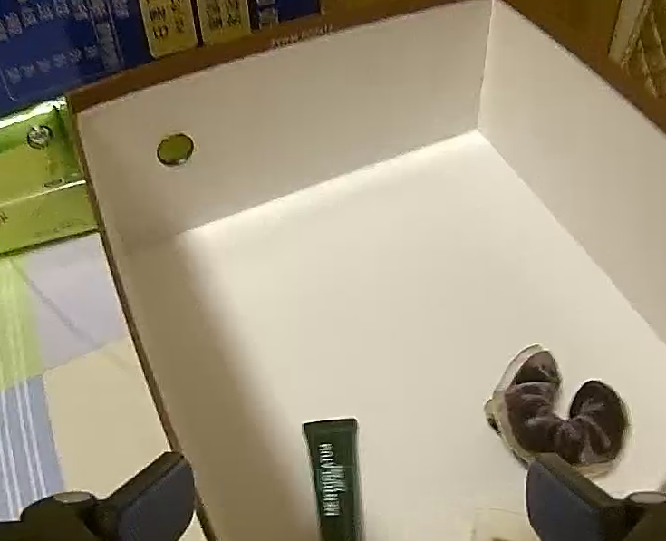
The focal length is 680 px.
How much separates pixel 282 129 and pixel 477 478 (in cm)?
21.3

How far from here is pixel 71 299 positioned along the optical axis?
1.225ft

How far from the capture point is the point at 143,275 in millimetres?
375

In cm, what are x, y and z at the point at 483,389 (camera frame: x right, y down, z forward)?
(7.4, 5.8, 32.5)

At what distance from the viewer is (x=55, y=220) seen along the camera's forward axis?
1.258 ft

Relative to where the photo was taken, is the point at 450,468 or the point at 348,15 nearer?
the point at 450,468

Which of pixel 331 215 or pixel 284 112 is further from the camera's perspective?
pixel 331 215

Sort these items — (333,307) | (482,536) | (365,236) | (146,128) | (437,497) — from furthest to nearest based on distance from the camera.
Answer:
1. (365,236)
2. (333,307)
3. (146,128)
4. (437,497)
5. (482,536)

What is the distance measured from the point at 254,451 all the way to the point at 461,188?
20.8 centimetres

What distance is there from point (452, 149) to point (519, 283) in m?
0.11

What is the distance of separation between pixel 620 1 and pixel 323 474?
2.598ft

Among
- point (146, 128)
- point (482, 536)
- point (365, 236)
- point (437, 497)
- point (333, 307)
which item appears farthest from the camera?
point (365, 236)

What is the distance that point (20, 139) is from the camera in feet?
1.10

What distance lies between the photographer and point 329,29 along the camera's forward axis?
0.34 metres

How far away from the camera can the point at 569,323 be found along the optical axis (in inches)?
13.69

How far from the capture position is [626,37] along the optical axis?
2.659 feet

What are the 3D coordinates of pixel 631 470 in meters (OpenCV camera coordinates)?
(0.143, 0.095, 0.291)

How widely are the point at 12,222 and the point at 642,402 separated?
36.7 cm

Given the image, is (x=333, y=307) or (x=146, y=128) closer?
(x=146, y=128)

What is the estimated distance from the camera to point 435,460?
0.990 ft

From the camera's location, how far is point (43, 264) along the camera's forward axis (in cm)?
39.1

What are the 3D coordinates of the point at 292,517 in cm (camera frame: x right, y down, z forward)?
(-1.9, 10.9, 28.6)

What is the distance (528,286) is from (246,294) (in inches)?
6.12
